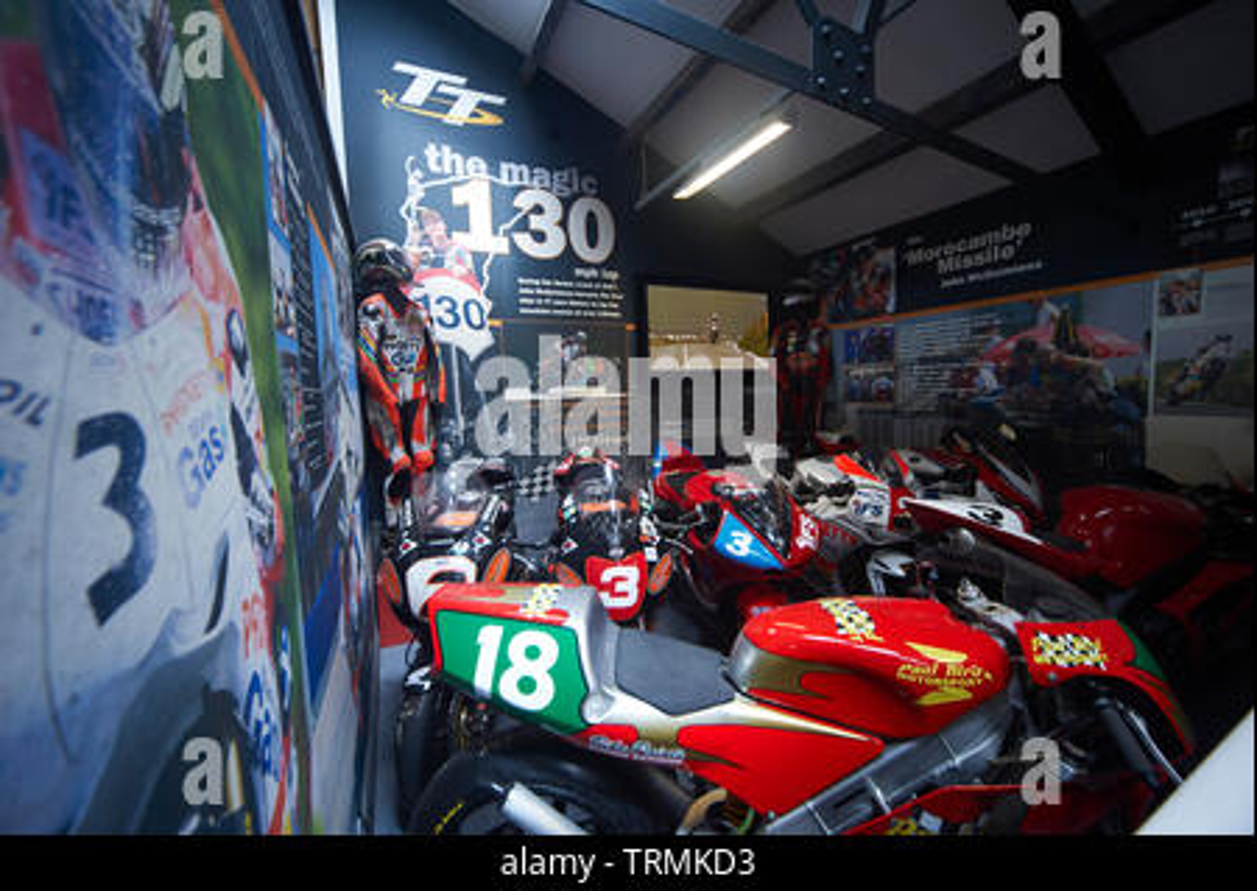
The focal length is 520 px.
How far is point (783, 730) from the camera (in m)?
1.052
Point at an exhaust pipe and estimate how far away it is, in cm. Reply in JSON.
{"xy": [534, 814], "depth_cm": 99.8}
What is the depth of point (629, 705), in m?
1.040
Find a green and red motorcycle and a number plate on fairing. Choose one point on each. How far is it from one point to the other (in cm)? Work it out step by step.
Green and red motorcycle: at (800, 719), depth ≈ 106.6 cm
Number plate on fairing: at (515, 666), depth ≈ 105.1 cm
Gap in the image plane ≈ 59.7 cm
Depth gap = 106.6 - 105.1 = 1.5 cm
Total distance = √(gap in the image plane² + depth gap²) = √(59.7² + 1.5²) = 59.7 cm
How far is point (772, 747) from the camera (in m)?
1.050
